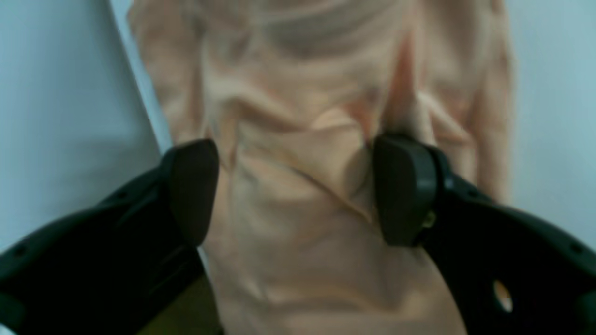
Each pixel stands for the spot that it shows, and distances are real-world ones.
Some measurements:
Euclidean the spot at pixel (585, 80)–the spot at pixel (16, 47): 430 millimetres
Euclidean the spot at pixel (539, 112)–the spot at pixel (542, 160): 20 millimetres
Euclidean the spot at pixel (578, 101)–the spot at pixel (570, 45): 21 millimetres
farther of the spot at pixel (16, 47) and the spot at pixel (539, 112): the spot at pixel (16, 47)
